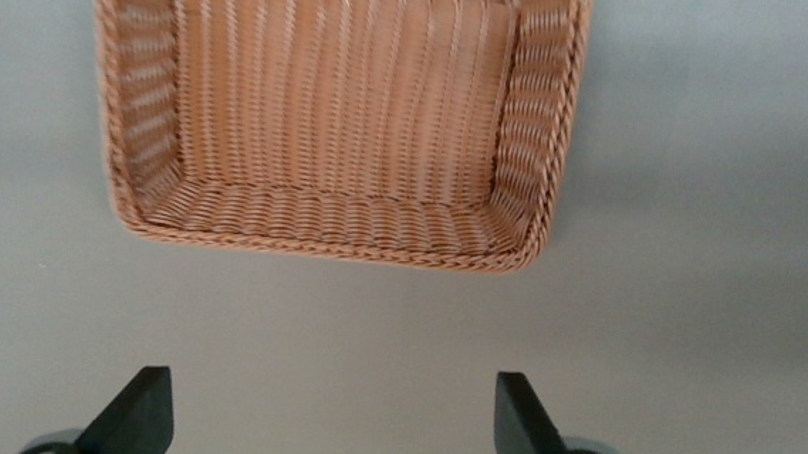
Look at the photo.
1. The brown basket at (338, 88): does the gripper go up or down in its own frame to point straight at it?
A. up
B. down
A
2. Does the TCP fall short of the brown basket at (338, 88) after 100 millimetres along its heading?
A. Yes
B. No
A
